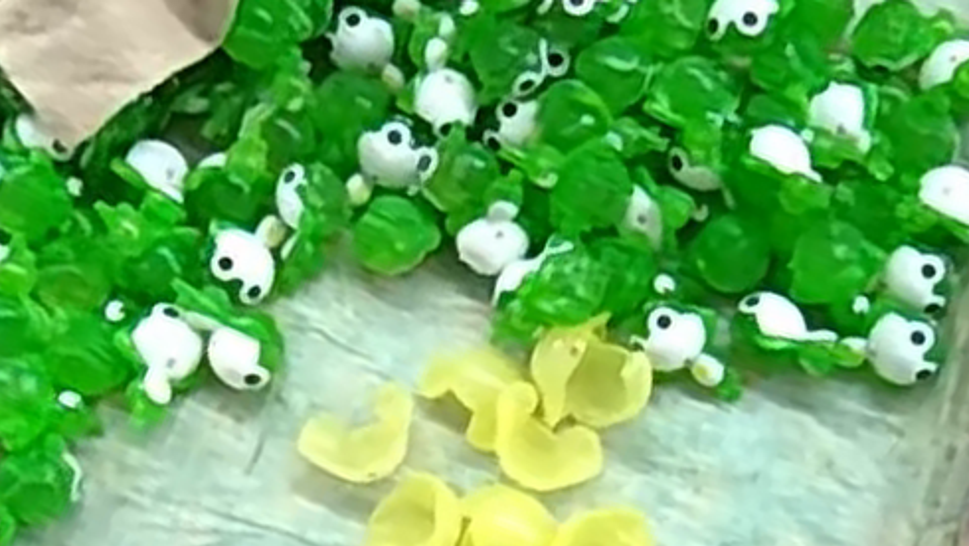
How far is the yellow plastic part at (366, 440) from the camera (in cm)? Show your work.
Edges: (297, 450), (413, 398)
Physical size ≈ 2.5 cm
Size in pixels = √((413 − 297)² + (450 − 398)²) = 127 px
Focal length ≈ 1430 px
Distance from the camera = focal length × physical size ÷ size in pixels = 1430 × 2.5 ÷ 127 = 28.1 cm
